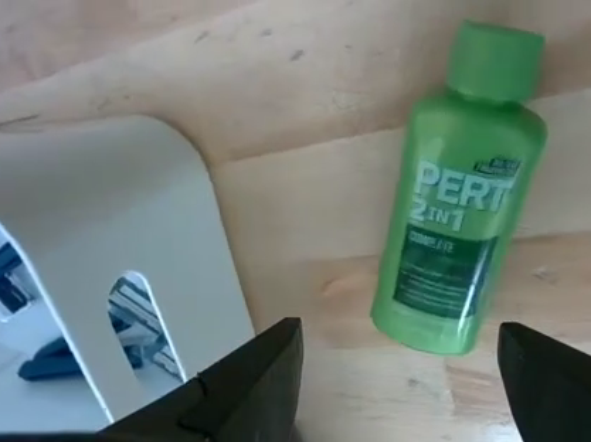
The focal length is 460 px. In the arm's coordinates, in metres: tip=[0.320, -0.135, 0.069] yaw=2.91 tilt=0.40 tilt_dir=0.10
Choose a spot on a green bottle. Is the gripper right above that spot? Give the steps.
Green bottle: pixel (459, 190)
Spot straight below the gripper: (434, 276)
Error right in the image: about 0.005 m
Error up in the image: about 0.028 m
Image right, in the arm's axes = (cos(yaw), sin(yaw)) = (cos(2.91), sin(2.91)) = (-0.973, 0.230)
Image up, in the arm's axes = (-sin(yaw), cos(yaw)) = (-0.230, -0.973)
Move = error right * image right + error up * image up = 0.005 * (-0.973, 0.230) + 0.028 * (-0.230, -0.973) = (-0.011, -0.026) m
New position = tip + move = (0.320, -0.135) + (-0.011, -0.026) = (0.309, -0.161) m
Length of the move = sqrt((-0.011)^2 + (-0.026)^2) = 0.028 m
Lined up (within 0.02 m)? 0.028 >= 0.02, so no
